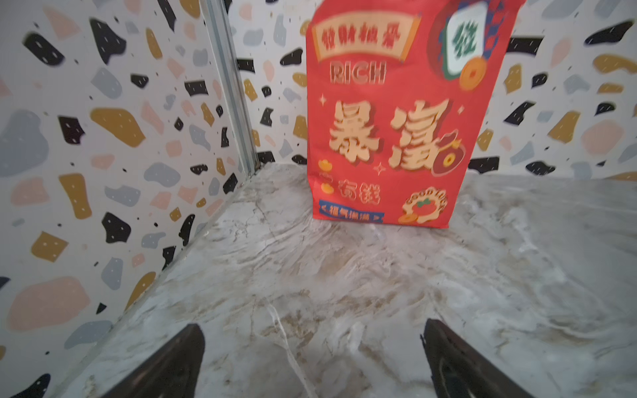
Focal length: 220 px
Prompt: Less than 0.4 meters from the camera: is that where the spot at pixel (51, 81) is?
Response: Yep

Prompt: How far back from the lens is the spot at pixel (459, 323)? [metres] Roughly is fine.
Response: 0.22

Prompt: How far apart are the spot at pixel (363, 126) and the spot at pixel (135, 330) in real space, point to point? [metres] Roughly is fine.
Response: 0.33

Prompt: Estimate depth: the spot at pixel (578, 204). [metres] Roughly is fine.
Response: 0.34

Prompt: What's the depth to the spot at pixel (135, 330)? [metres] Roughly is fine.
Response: 0.24

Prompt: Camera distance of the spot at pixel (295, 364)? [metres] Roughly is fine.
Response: 0.20

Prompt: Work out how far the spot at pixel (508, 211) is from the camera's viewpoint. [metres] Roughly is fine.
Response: 0.34

